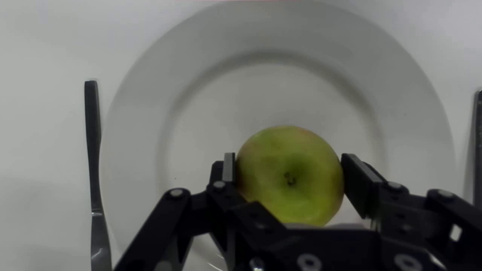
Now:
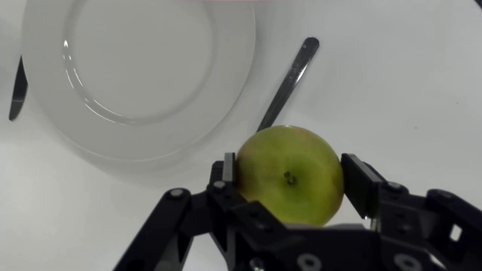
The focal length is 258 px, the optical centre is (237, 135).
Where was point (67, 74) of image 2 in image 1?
hidden
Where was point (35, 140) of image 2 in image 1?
out of view
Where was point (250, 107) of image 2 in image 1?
hidden
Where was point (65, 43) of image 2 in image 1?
hidden
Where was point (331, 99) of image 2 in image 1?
out of view
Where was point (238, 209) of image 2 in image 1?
on the gripper
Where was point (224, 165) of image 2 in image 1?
on the gripper
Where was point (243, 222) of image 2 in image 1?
on the gripper
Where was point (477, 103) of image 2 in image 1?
out of view
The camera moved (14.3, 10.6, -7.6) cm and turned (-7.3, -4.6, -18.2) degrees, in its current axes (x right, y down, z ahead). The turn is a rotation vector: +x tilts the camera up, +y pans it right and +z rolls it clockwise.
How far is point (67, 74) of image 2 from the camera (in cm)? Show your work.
Same point in image 1: hidden, so can't triangulate
Depth ≈ 28.7 cm
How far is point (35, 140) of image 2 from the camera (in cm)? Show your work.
Same point in image 1: out of view, so can't triangulate
Depth ≈ 31.0 cm
